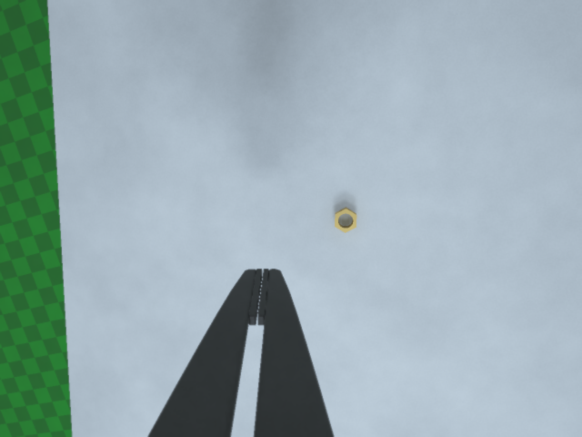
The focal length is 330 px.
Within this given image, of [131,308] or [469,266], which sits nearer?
[469,266]

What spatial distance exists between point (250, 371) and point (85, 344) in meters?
0.128

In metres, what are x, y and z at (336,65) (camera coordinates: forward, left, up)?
(0.189, -0.026, 0.088)

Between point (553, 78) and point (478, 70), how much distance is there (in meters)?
0.038

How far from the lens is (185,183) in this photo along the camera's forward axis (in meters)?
0.215

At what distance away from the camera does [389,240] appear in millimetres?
202

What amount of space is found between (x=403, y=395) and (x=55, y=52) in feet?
1.041

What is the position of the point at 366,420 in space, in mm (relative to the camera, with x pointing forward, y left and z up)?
(226, -51, -137)

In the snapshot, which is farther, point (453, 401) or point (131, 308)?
point (131, 308)

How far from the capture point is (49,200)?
0.233 metres

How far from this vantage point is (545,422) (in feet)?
0.683

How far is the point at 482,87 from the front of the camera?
0.593ft

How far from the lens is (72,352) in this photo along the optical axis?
25.2 centimetres

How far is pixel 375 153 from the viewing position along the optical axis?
19.5 cm

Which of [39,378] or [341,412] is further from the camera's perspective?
[39,378]

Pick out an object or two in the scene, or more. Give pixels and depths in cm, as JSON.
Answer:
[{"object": "nut", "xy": [348, 227], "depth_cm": 19.9}]

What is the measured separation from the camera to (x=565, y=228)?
187 mm

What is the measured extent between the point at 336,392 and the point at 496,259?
13.4cm
